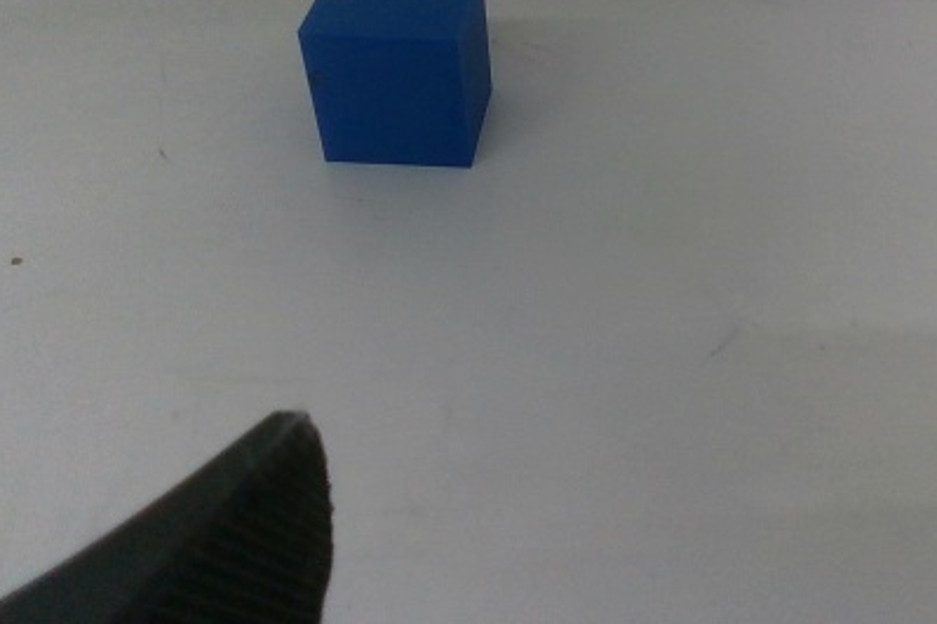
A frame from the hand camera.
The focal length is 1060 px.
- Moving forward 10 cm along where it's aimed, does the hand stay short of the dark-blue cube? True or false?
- True.
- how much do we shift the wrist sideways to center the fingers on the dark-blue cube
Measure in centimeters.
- Maybe 7.2 cm to the left.
